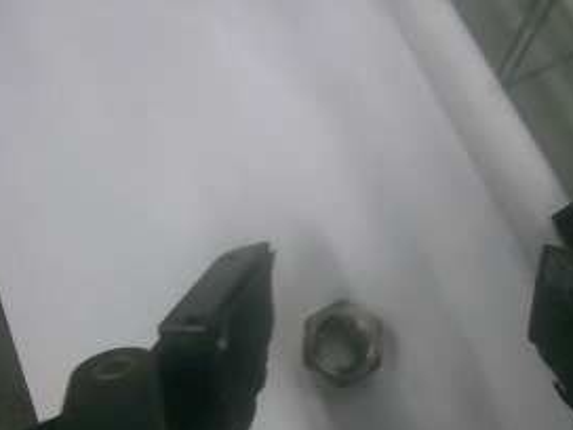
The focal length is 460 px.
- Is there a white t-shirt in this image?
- no
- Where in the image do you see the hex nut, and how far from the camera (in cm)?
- (344,342), 13.0 cm
